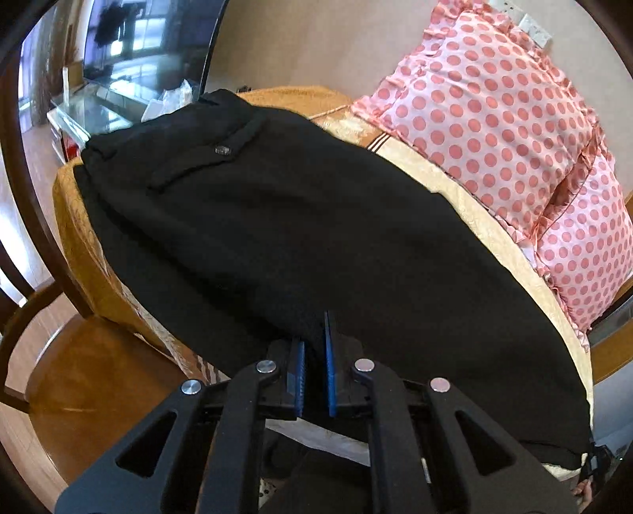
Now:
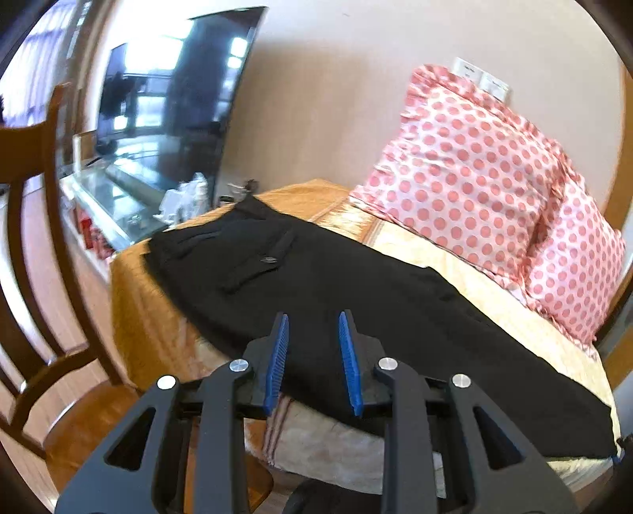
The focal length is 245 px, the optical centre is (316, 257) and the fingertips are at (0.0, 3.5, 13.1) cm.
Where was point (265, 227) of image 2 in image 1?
[227, 117]
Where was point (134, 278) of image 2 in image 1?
[66, 195]
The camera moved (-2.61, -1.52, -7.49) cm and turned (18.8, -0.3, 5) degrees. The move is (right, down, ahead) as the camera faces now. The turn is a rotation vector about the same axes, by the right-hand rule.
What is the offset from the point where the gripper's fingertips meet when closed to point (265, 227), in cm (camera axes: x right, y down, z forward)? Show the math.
Same point in image 1: (227, 117)
Lens distortion: too large to triangulate
Depth by eye ≈ 29.8 cm
Right of the camera ≈ -6.3 cm
Down from the camera ≈ -3.8 cm
Offset = (right, down, depth) − fingertips = (-6.3, -3.8, 29.8) − (0.0, 3.5, 13.1) = (-6.3, -7.3, 16.7) cm
Would the fingertips close on that exact spot? no
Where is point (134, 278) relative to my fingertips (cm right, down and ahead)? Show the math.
Same point in image 1: (66, 195)
Lens distortion: too large to triangulate
Depth by eye ≈ 20.1 cm
Right of the camera ≈ -18.9 cm
Down from the camera ≈ 2.1 cm
Offset = (right, down, depth) − fingertips = (-18.9, 2.1, 20.1) − (0.0, 3.5, 13.1) = (-18.9, -1.4, 7.0) cm
Would the fingertips close on that exact spot? no
